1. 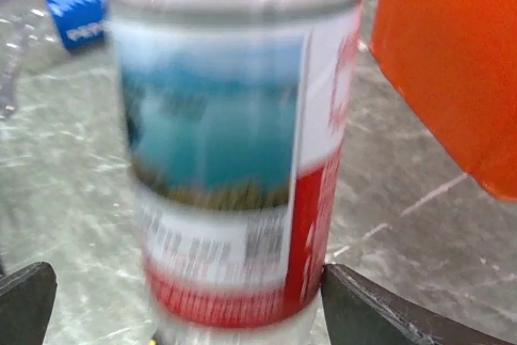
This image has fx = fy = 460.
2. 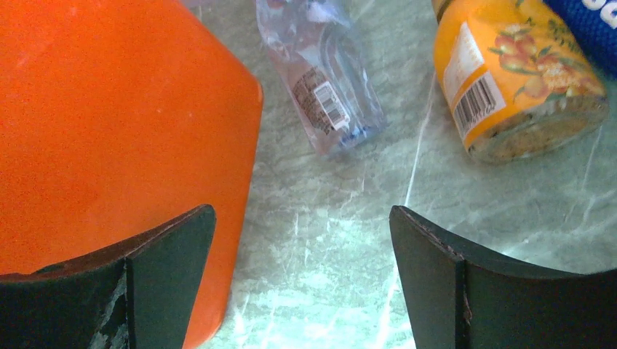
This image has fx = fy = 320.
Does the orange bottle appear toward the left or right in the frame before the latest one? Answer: right
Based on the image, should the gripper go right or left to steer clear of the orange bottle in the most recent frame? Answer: left
